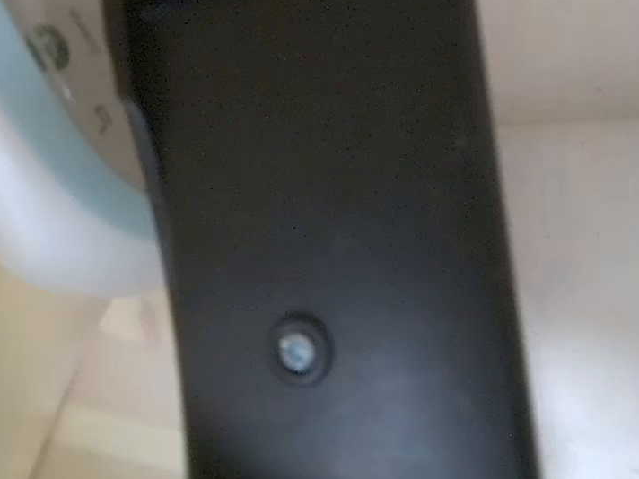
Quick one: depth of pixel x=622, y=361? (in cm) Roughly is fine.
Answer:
Looks like 17 centimeters.
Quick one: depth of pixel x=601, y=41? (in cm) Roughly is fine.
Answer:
Looks like 17 centimeters.
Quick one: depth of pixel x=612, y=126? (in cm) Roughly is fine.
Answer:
Looks like 17 centimeters.
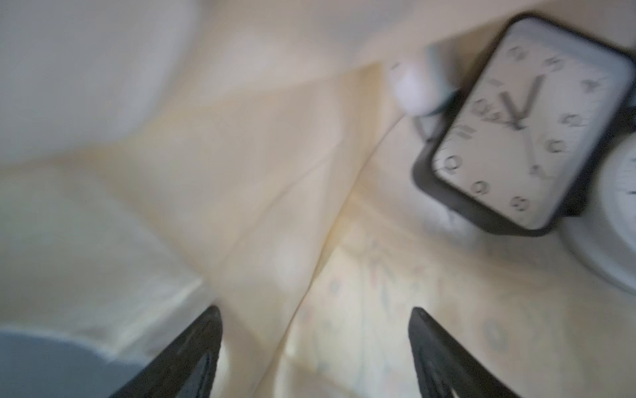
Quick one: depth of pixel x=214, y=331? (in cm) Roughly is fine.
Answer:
Looks like 9 centimeters.
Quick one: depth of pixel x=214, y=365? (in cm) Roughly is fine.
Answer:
Looks like 9 centimeters.
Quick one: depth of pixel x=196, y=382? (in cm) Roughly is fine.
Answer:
Looks like 8 centimeters.
